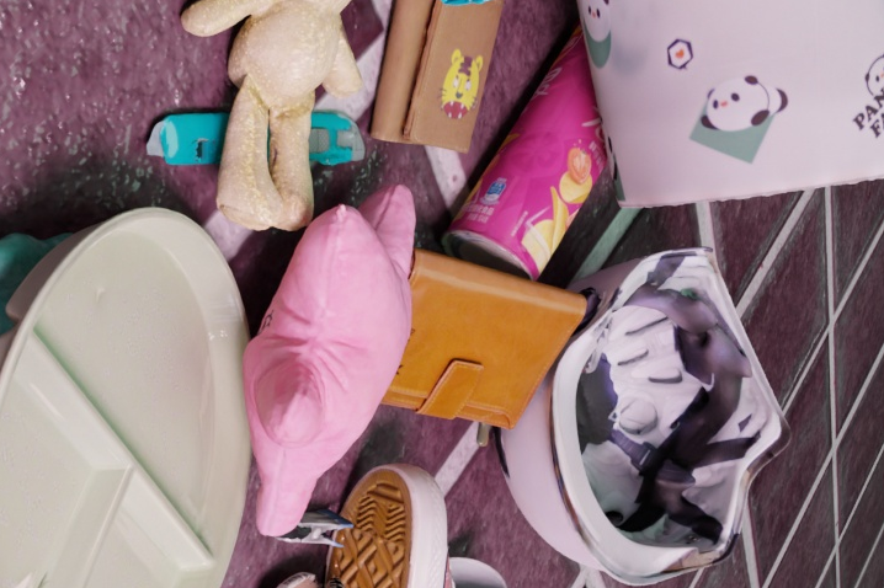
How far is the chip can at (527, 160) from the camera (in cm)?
76.5
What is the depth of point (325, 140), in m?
0.572
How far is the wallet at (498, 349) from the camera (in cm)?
71.4
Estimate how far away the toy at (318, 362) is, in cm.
58.4
